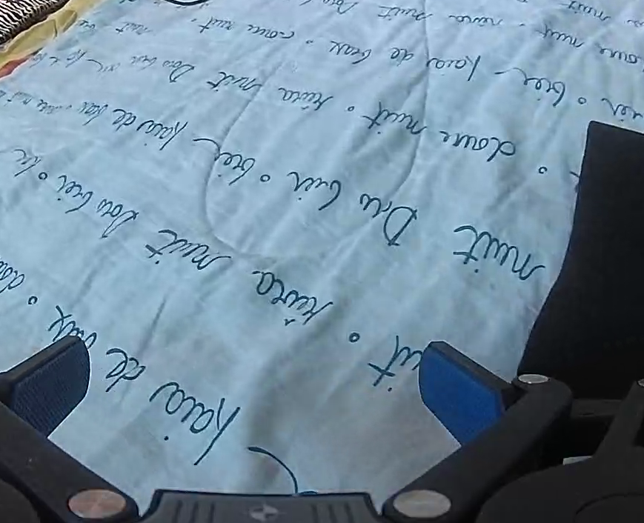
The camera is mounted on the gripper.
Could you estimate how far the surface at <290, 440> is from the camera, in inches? 8.2in
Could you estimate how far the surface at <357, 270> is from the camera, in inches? 10.2in
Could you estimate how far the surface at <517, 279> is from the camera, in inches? 9.5in
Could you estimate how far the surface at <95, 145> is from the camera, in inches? 14.3in
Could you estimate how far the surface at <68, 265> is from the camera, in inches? 11.3in
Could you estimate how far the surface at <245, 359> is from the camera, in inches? 9.3in
